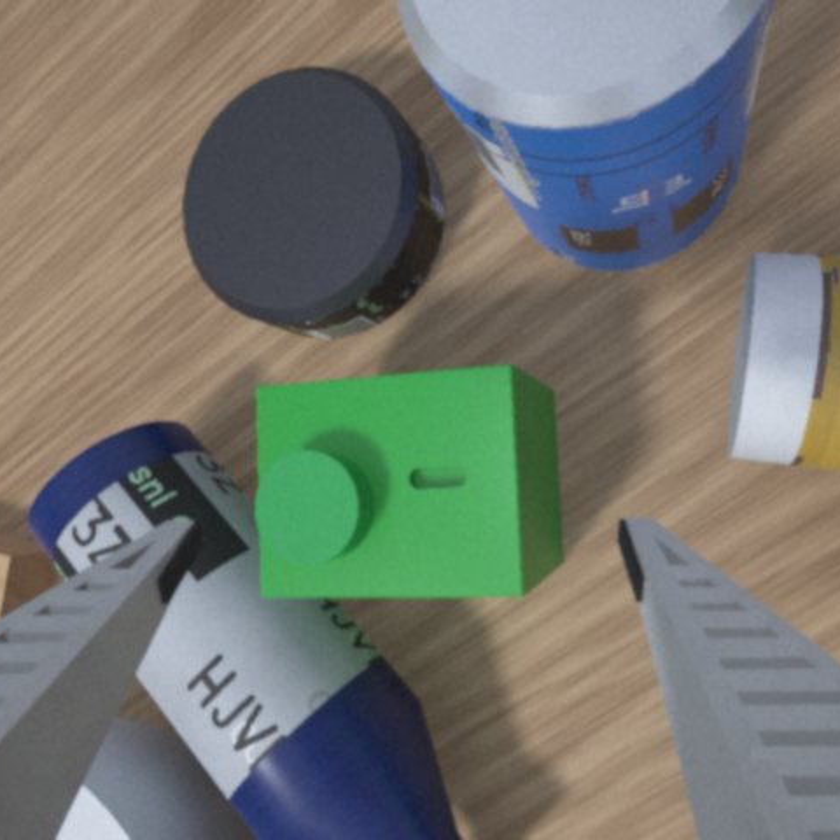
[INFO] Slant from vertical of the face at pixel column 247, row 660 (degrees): 62
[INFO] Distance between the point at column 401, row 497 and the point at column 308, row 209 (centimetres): 10.3
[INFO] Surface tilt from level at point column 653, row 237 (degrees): 90
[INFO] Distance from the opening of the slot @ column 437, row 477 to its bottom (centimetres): 0.4
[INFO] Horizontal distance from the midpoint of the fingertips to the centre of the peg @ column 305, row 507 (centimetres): 4.6
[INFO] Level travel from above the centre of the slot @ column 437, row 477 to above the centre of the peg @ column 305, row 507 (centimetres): 3.2
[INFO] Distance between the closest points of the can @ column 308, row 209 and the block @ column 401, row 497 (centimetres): 2.4
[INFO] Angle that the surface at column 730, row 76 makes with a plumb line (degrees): 0
